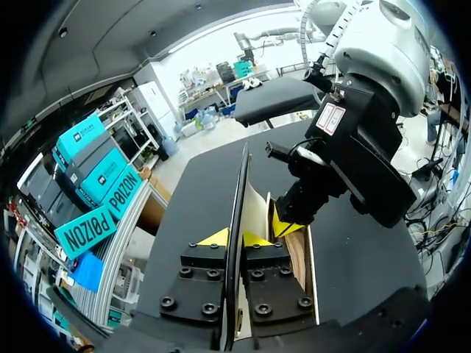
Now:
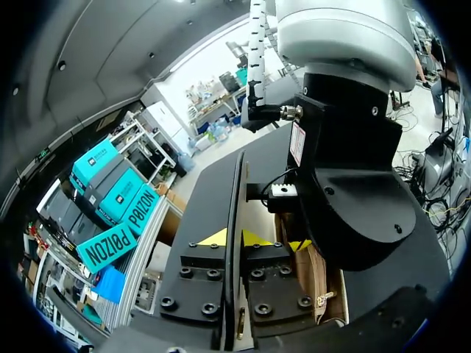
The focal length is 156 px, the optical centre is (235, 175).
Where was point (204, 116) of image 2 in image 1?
[194, 102]
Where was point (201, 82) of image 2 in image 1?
[197, 68]
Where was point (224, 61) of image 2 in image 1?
[224, 51]
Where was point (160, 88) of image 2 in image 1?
[155, 68]
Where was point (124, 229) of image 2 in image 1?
[104, 212]
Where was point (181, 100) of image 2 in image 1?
[173, 83]
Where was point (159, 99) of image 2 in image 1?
[152, 79]
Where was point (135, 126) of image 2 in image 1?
[124, 104]
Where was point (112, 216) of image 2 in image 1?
[92, 197]
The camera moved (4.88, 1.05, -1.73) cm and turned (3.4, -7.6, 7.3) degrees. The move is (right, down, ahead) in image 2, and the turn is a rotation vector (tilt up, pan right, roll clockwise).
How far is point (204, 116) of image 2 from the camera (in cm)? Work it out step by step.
In image 1: (194, 102)
Lens distortion: too large to triangulate
Depth ≈ 468.5 cm
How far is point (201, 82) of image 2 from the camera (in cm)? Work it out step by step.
In image 1: (197, 68)
Lens distortion: too large to triangulate
Depth ≈ 440.1 cm
